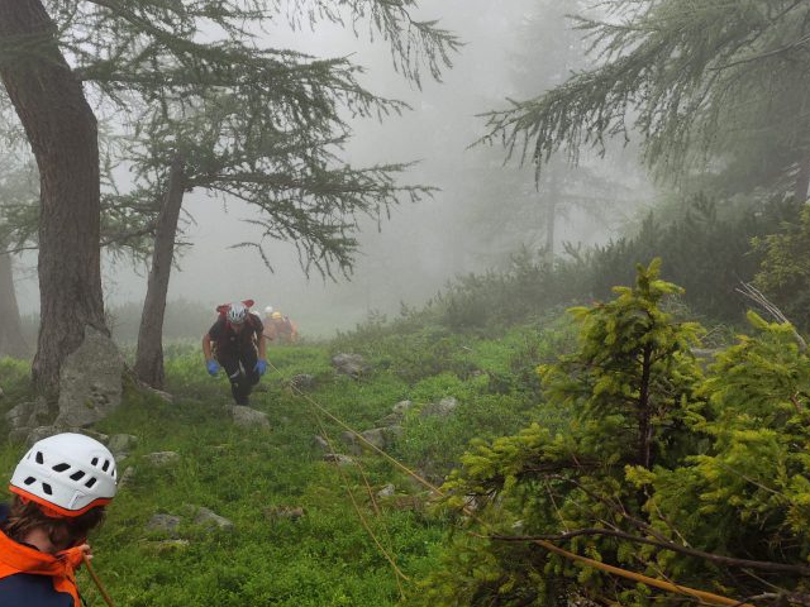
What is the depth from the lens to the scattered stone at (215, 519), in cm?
548.4
